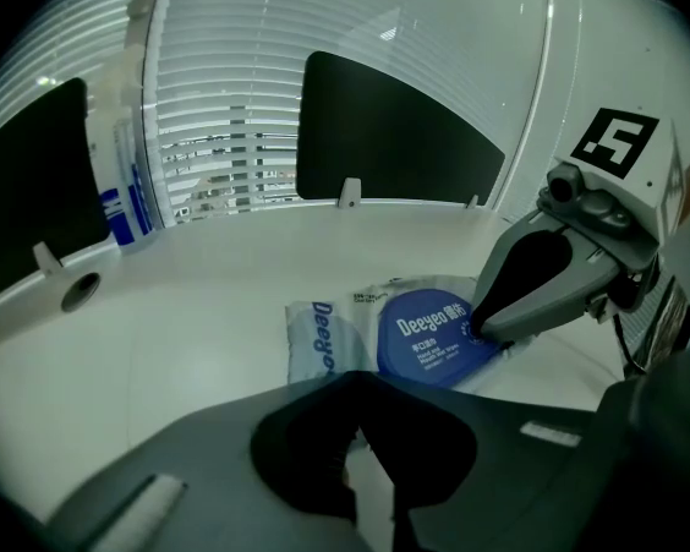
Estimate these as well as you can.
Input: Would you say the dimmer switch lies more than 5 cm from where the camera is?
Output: not visible
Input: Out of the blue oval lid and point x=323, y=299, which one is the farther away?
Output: point x=323, y=299
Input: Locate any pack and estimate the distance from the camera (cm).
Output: x=319, y=346, 11.7 cm
